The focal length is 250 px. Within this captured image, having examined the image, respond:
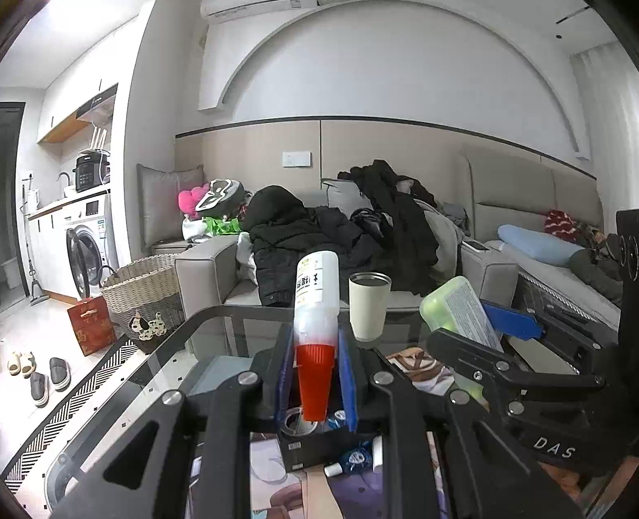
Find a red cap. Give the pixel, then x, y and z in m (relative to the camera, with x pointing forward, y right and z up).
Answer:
(315,376), at (0.107, -0.002, -0.053)

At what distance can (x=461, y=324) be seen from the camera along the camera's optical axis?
0.126m

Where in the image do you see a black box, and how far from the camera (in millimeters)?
(318, 451), 215 millimeters

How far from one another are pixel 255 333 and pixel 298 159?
1.182 meters

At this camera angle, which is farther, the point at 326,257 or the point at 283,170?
the point at 283,170

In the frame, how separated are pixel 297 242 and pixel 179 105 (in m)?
1.431

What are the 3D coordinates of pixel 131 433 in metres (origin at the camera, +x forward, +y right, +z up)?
(0.045, -0.056, -0.052)

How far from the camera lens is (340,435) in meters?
0.218

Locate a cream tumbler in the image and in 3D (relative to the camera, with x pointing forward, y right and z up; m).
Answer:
[368, 305], at (0.470, 0.094, -0.087)

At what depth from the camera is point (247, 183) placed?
4.924 ft

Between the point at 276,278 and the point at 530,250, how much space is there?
1.237 metres

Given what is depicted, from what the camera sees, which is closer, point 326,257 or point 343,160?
point 326,257

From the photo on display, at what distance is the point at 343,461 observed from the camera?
22.0 cm

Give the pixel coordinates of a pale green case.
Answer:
[453,305]

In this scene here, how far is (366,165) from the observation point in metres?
1.434

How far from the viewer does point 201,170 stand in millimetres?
1484

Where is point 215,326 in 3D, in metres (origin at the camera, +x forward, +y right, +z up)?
(0.584, -0.262, -0.169)

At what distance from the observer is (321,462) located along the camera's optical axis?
0.224 m

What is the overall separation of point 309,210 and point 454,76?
1.454m

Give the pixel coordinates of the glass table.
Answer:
[162,385]

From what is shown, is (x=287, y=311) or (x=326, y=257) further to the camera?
(x=287, y=311)

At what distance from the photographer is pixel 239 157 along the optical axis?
4.816 ft
